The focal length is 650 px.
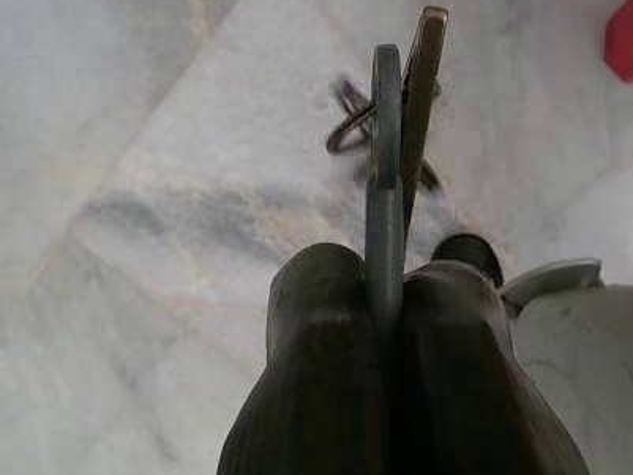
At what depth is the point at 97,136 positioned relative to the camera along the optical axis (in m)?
0.688

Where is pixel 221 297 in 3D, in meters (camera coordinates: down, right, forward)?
(0.063, -0.099, 0.666)

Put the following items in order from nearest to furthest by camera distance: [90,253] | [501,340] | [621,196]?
[501,340] < [621,196] < [90,253]

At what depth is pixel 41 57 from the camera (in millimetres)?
697

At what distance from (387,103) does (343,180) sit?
0.563 metres

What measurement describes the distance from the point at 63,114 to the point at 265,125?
22.2 cm

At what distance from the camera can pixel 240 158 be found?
0.663 meters

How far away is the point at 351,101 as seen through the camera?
64.1 centimetres

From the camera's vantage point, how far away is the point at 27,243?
2.290ft

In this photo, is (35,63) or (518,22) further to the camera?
(35,63)

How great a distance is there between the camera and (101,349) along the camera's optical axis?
68.9cm

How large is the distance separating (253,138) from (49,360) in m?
0.329

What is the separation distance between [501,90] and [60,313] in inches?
20.28

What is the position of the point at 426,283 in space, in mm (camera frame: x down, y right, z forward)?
(6, 14, 82)

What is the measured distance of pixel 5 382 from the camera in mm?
706

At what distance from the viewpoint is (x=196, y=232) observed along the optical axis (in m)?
0.668

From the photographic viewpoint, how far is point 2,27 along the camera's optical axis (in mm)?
704

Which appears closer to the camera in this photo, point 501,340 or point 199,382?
point 501,340

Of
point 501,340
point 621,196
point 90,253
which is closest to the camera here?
point 501,340

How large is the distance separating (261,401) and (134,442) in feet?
2.241

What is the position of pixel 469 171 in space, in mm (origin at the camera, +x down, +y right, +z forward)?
(-65, 149, 625)

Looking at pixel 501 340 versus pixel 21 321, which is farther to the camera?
pixel 21 321

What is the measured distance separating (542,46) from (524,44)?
0.017 meters
